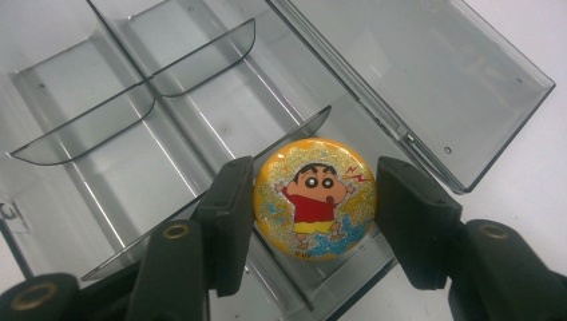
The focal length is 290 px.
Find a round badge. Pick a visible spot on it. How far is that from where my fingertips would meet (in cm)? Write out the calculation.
Where the fingertips would meet: at (306, 177), depth ≈ 11.2 cm
Round badge: at (316, 198), depth ≈ 8.4 cm
Forward = object depth - fingertip depth = 8.4 - 11.2 = -2.8 cm
Right of the fingertips ≈ 0.1 cm
Down from the fingertips ≈ 0.4 cm
Distance = sqrt(forward^2 + right^2 + down^2) = sqrt((-2.8)^2 + 0.1^2 + 0.4^2) = 2.8 cm
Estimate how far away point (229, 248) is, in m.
0.07
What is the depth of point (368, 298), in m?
0.13
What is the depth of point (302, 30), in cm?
17.1
